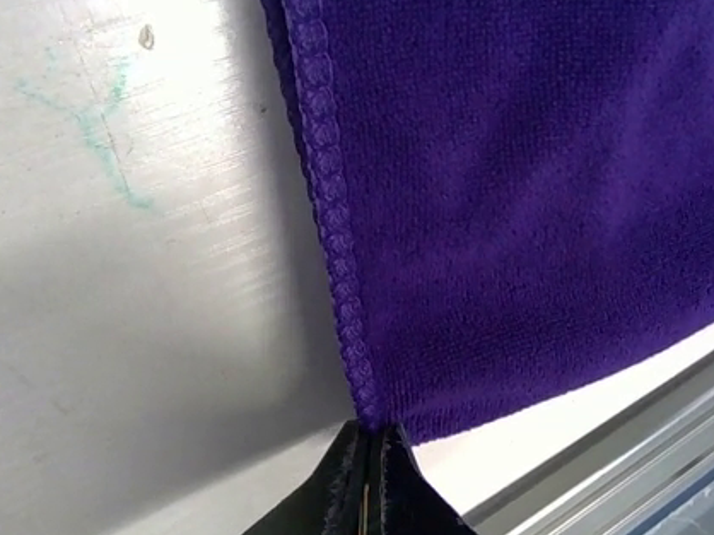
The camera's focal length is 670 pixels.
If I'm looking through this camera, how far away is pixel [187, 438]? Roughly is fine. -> 14 cm
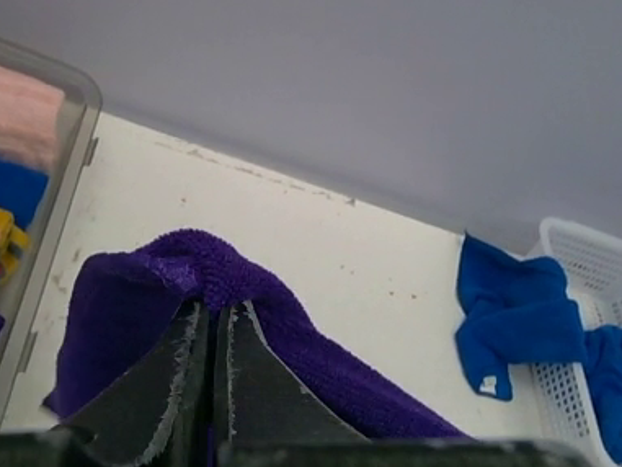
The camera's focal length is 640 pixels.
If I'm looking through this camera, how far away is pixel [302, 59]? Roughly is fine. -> 69 cm
